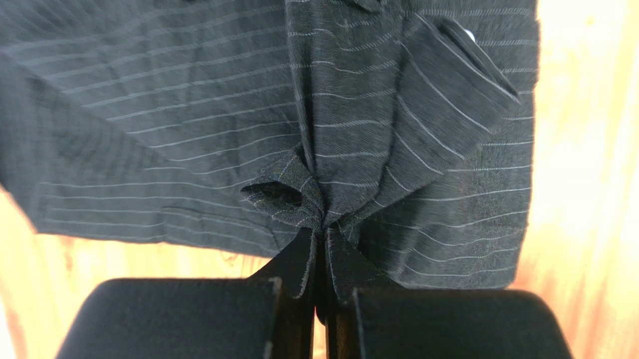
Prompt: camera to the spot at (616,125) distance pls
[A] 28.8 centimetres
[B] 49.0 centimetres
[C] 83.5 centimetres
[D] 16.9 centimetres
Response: [D] 16.9 centimetres

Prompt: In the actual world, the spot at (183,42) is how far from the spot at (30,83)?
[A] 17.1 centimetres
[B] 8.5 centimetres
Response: [A] 17.1 centimetres

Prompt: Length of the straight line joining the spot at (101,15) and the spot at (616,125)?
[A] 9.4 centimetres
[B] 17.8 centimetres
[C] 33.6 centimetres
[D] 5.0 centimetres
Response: [C] 33.6 centimetres

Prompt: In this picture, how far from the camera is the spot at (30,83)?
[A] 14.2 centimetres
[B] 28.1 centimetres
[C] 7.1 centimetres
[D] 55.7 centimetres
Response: [B] 28.1 centimetres

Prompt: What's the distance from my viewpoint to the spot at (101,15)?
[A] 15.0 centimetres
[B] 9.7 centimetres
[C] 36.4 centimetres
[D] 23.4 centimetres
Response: [D] 23.4 centimetres

